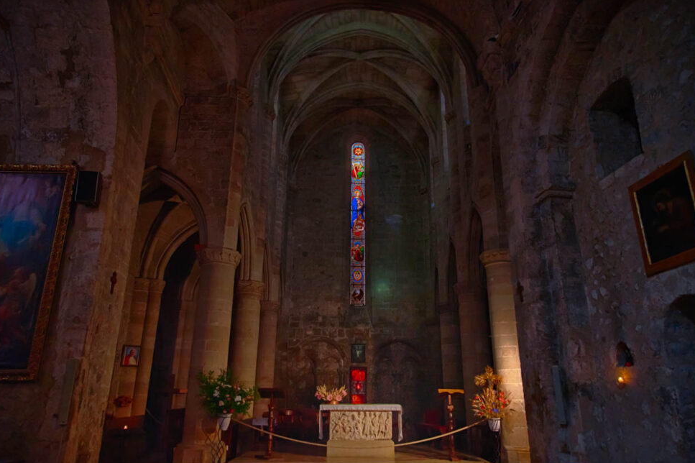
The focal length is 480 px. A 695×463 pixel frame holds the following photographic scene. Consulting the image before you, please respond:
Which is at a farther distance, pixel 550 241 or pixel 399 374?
pixel 399 374

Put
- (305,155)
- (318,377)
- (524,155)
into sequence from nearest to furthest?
(524,155) < (318,377) < (305,155)

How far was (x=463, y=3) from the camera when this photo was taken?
11.0 metres

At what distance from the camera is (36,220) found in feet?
21.1

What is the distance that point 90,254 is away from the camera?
6.36 m

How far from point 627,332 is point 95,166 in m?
7.30

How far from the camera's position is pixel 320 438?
36.5ft

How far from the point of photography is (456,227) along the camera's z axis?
14.1m

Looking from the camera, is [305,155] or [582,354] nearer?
[582,354]

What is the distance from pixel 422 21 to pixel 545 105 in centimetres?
588

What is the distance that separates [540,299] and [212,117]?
836 cm

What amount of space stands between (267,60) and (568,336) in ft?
40.0

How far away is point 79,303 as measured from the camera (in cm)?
617

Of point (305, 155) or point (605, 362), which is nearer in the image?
point (605, 362)

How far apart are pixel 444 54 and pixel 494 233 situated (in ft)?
24.3

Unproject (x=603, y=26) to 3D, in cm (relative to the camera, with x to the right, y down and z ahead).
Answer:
(358, -287, 677)

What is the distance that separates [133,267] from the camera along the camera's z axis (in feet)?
45.6

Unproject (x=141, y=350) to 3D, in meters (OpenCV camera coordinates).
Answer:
(-5.90, 3.41, 13.88)

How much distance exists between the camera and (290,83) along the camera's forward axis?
19289 mm

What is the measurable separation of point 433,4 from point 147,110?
7.54 metres

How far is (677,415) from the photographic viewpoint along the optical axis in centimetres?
512

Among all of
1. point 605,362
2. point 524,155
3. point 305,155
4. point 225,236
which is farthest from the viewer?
point 305,155

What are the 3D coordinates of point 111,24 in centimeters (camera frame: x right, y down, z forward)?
(-328, -287, 673)
